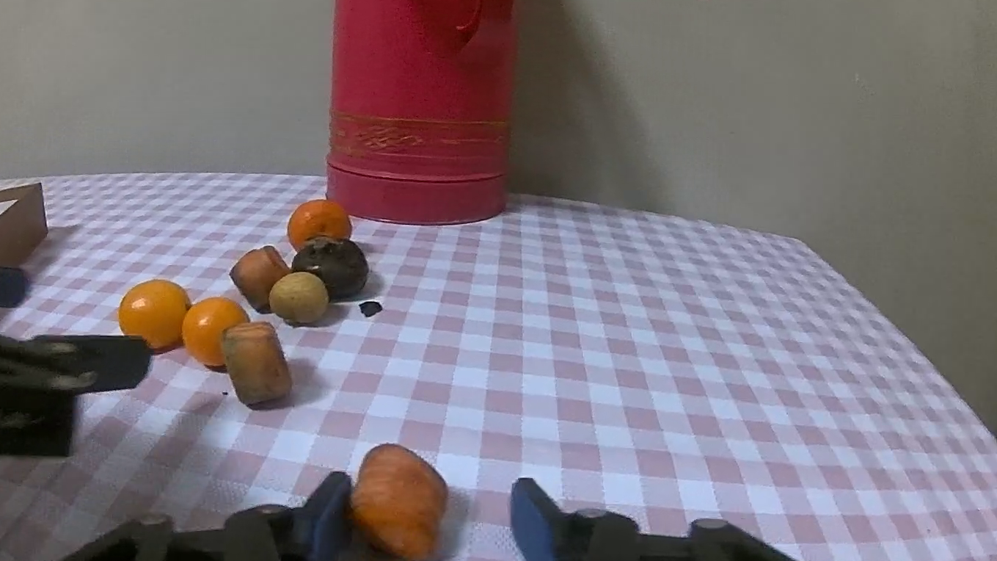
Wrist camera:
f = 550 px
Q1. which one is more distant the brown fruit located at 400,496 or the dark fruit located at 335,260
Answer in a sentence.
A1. As for the brown fruit located at 400,496 and the dark fruit located at 335,260, the farther away is the dark fruit.

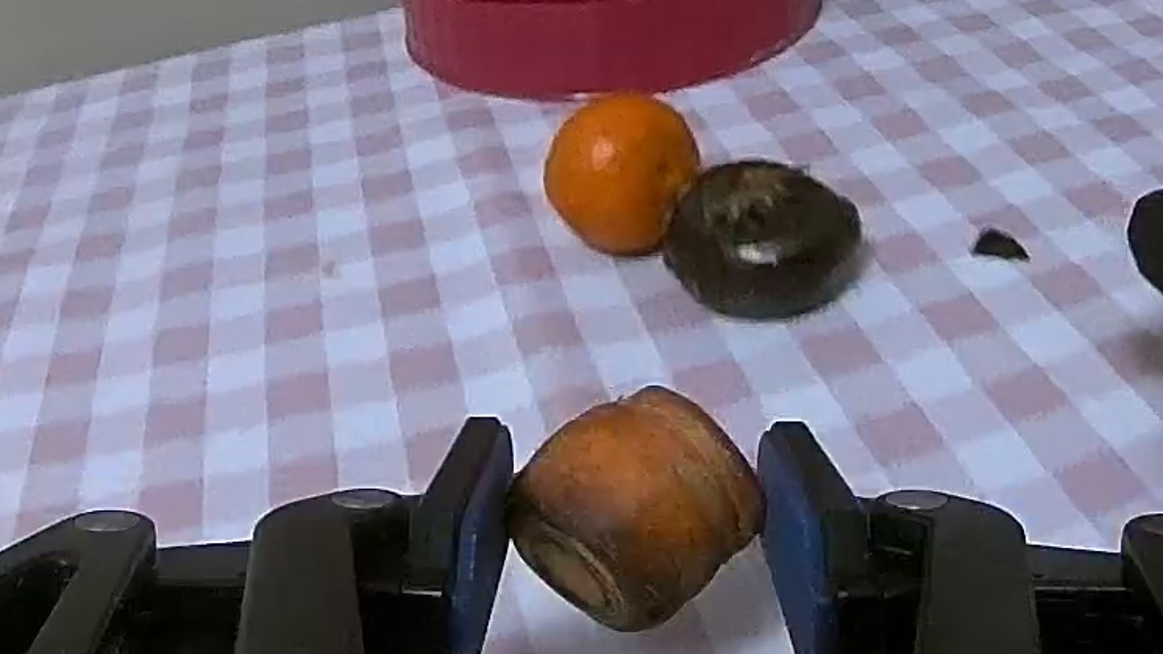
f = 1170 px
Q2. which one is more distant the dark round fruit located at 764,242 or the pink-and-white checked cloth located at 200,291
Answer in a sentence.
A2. As for the dark round fruit located at 764,242 and the pink-and-white checked cloth located at 200,291, the farther away is the pink-and-white checked cloth.

